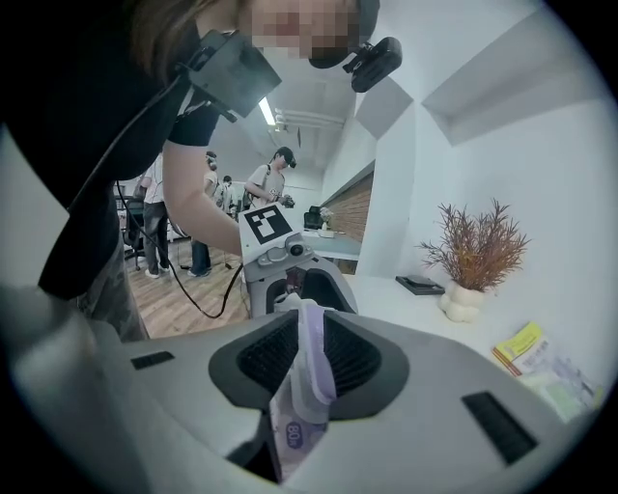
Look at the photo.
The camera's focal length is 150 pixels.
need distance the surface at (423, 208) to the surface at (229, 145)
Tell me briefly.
The distance of the surface at (423, 208) from the surface at (229, 145) is about 4.90m.

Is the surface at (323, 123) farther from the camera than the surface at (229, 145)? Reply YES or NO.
NO

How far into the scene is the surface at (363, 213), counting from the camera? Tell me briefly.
Relative to the camera, the surface at (363, 213) sits at a depth of 1.49m.

